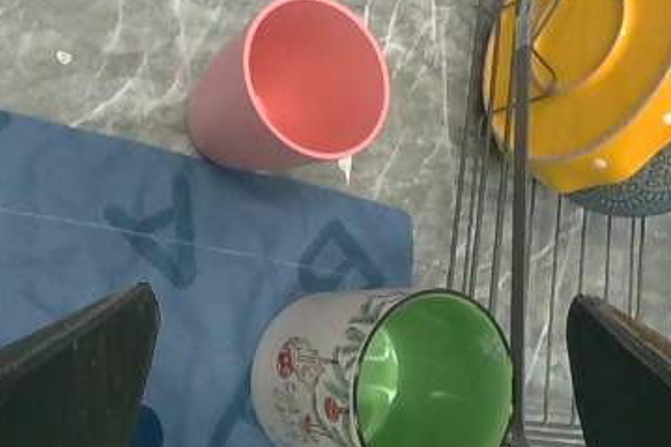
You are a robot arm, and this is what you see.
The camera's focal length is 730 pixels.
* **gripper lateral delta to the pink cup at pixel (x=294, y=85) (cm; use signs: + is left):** 5
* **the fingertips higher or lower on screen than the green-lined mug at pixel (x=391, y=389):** higher
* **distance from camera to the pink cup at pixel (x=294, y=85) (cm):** 40
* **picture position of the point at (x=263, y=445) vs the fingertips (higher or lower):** lower
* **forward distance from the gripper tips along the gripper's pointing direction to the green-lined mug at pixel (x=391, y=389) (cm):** 12
